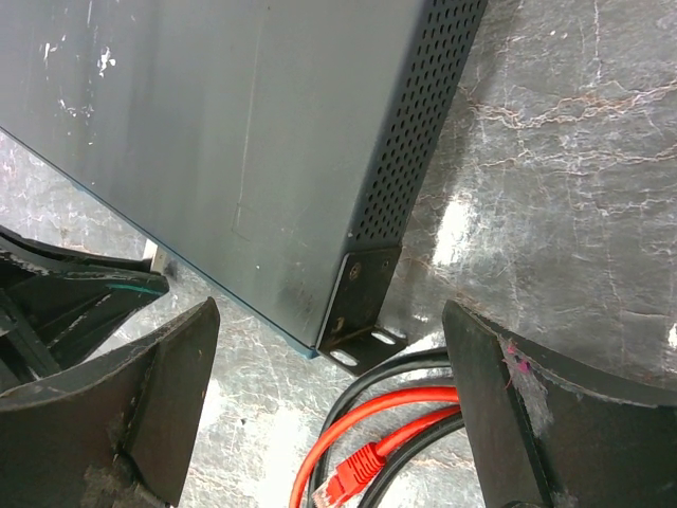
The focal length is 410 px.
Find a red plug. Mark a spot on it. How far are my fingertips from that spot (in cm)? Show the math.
Where the fingertips would meet: at (331, 312), depth ≈ 14.9 cm
Red plug: at (358, 470), depth ≈ 18.4 cm
Ahead = object depth − fingertip depth = 18.4 − 14.9 = 3.5 cm
Right of the fingertips ≈ 1.2 cm
Down from the fingertips ≈ 7.6 cm
Total distance = √(ahead² + right² + down²) = √(3.5² + 1.2² + 7.6²) = 8.5 cm
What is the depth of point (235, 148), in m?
0.176
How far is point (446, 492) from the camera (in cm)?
17.8
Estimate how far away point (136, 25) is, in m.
0.214
